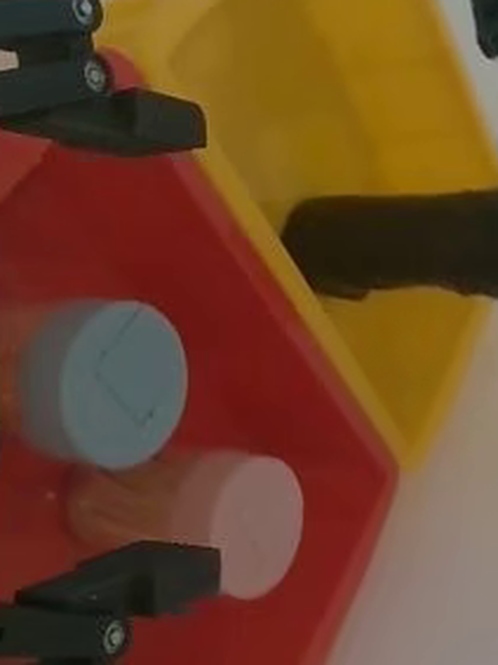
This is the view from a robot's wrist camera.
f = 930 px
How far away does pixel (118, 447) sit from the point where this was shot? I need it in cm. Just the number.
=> 27.5
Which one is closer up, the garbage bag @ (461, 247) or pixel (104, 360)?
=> pixel (104, 360)
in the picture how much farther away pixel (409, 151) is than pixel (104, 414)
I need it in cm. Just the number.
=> 22.6
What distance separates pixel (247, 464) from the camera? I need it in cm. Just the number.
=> 31.9
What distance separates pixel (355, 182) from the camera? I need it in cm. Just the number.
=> 49.6
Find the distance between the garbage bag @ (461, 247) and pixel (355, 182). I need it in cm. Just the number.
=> 13.0
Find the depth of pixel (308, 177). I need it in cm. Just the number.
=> 46.8
